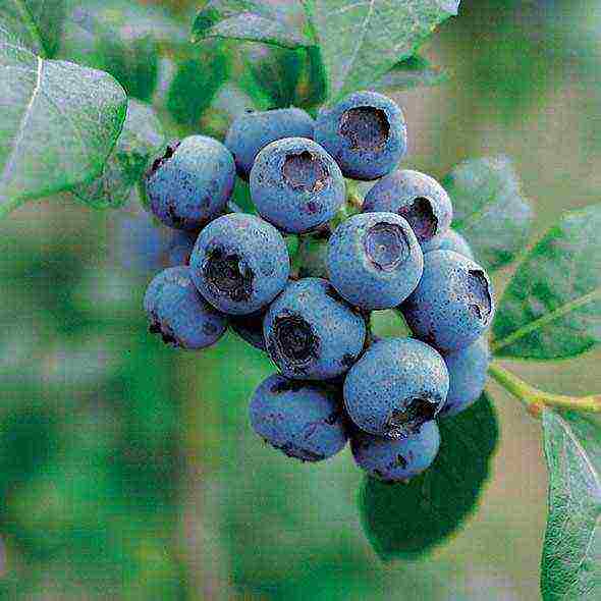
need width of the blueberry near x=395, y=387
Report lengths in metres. 0.015m.
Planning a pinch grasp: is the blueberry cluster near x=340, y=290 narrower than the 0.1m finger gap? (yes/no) Yes.
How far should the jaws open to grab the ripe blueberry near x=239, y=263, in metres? 0.014m.
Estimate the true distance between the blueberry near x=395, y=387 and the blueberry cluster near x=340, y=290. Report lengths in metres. 0.016m.
